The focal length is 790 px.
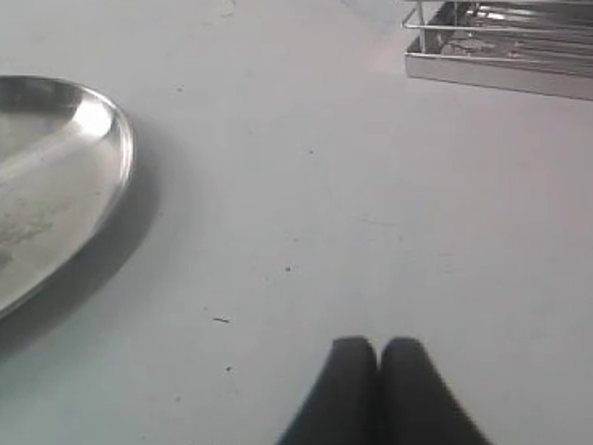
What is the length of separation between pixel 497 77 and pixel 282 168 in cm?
14.8

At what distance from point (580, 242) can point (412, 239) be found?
0.078 meters

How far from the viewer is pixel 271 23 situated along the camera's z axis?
0.596 m

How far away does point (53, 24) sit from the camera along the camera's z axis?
646 millimetres

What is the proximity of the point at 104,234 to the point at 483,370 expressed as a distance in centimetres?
20.8

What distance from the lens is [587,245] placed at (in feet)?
1.169

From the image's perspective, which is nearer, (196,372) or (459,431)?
(459,431)

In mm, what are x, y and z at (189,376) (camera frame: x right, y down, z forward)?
(-43, 63, 333)

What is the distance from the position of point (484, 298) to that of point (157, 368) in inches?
5.60

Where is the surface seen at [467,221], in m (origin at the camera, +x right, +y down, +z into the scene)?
(0.084, 0.000, 0.383)

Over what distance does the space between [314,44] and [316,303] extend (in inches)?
10.31

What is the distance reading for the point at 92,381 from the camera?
13.37 inches

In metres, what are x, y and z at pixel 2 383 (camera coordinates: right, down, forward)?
(-0.122, 0.067, 0.347)

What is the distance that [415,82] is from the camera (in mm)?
498

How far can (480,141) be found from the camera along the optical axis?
435 mm

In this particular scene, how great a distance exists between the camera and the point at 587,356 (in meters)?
0.307

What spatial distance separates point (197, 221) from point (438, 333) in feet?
0.483

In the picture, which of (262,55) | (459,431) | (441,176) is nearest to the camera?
(459,431)

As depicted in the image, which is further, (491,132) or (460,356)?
(491,132)

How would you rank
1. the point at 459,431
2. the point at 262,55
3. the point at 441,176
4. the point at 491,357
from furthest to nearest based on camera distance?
the point at 262,55 > the point at 441,176 > the point at 491,357 > the point at 459,431

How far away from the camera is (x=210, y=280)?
378 millimetres

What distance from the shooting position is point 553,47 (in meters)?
0.493

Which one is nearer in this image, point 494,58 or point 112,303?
point 112,303
